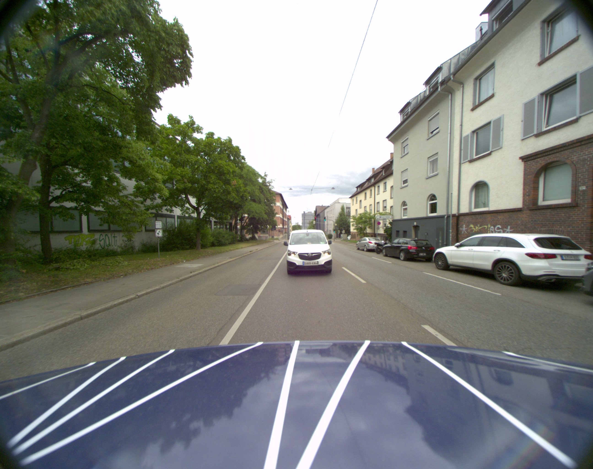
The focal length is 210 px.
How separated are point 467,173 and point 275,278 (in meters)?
13.6

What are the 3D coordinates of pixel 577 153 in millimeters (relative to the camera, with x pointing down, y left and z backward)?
(-3109, -10511, -7816)

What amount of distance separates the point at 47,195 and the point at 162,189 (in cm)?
400

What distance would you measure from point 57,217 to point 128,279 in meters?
4.01

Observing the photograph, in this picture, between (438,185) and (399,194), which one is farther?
(399,194)

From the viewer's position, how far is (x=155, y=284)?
698 cm

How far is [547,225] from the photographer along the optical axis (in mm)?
8771

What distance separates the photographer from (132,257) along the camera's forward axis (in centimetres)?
1261

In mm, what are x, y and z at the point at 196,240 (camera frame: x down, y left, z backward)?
(310, 7730, -15871)

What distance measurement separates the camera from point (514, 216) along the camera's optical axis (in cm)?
1012

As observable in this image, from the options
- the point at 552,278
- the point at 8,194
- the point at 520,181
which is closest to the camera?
the point at 8,194

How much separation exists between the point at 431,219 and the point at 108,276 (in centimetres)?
1980

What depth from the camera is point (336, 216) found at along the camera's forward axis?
73.7 metres

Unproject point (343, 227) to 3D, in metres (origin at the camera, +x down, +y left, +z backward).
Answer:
(-3.00, -15.07, -69.29)

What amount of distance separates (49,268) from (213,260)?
270 inches

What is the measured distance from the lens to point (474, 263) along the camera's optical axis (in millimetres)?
7579

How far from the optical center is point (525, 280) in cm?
592

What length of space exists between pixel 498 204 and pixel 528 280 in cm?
720

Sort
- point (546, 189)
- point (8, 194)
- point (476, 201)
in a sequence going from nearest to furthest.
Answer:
1. point (8, 194)
2. point (546, 189)
3. point (476, 201)

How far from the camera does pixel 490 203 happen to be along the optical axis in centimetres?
1139

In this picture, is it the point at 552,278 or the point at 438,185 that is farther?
the point at 438,185

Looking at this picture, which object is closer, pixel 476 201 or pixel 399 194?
pixel 476 201

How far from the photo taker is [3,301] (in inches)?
188
